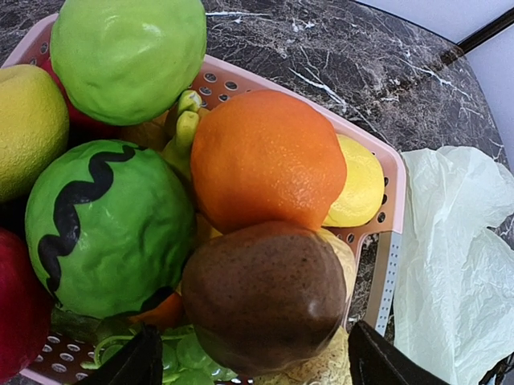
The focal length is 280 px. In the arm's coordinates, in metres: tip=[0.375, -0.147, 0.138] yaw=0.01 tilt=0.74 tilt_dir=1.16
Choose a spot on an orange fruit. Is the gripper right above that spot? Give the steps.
Orange fruit: pixel (267, 154)
Going straight down, the gripper lands at: (256, 339)
Error right in the picture ≈ 0.001 m
Error up in the picture ≈ 0.067 m
Picture right, in the arm's axes = (cos(yaw), sin(yaw)) = (cos(0.01), sin(0.01)) = (1.000, 0.010)
Picture up, in the arm's axes = (-sin(yaw), cos(yaw)) = (-0.010, 1.000)
Move = error right · picture right + error up · picture up = 0.001 · (1.000, 0.010) + 0.067 · (-0.010, 1.000) = (0.000, 0.067) m
Target = tip + move = (0.375, -0.147) + (0.000, 0.067) = (0.375, -0.080) m
Distance to move = √(0.000² + 0.067²) = 0.067 m
Lined up (within 0.02 m)? 0.067 ≥ 0.02, so no
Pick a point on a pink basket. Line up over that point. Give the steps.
Pink basket: pixel (220, 80)
Going straight down, the gripper lands at: (256, 339)
Error right in the picture ≈ -0.005 m
Error up in the picture ≈ 0.143 m
Picture right, in the arm's axes = (cos(yaw), sin(yaw)) = (cos(0.01), sin(0.01)) = (1.000, 0.010)
Picture up, in the arm's axes = (-sin(yaw), cos(yaw)) = (-0.010, 1.000)
Move = error right · picture right + error up · picture up = -0.005 · (1.000, 0.010) + 0.143 · (-0.010, 1.000) = (-0.006, 0.143) m
Target = tip + move = (0.375, -0.147) + (-0.006, 0.143) = (0.369, -0.004) m
Distance to move = √((-0.006)² + 0.143²) = 0.143 m
Already lined up (within 0.02 m)? 0.143 ≥ 0.02, so no
